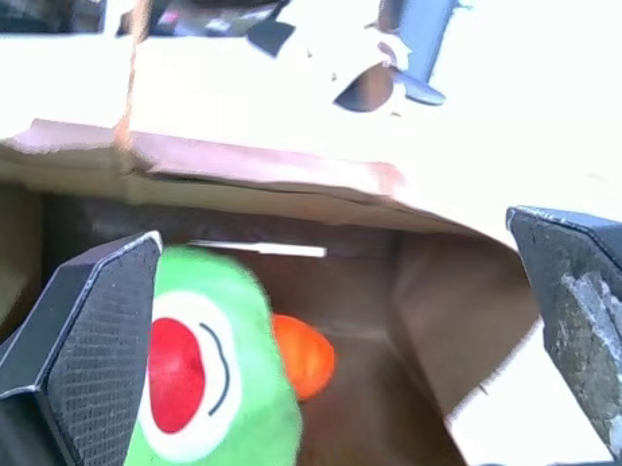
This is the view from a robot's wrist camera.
the orange toy @ x=303, y=357 further than 11 cm from cam
Yes.
Which is the more faraway one, the spot at pixel x=151, y=143 or the spot at pixel x=364, y=255?
The spot at pixel x=364, y=255.
Compute the depth of the spot at pixel x=179, y=279 in camera coordinates. Use centimetres.
20.2 cm.
